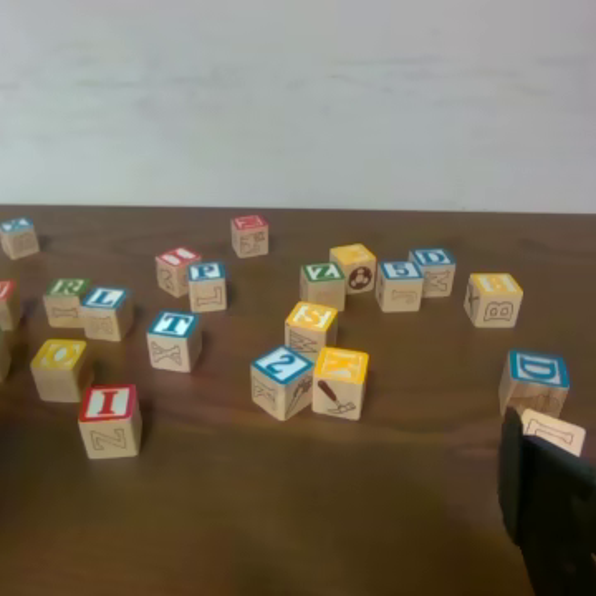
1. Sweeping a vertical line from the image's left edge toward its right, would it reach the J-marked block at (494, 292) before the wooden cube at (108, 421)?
No
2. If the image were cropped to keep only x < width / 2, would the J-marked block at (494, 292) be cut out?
Yes
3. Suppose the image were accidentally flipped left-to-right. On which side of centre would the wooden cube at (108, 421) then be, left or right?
Right
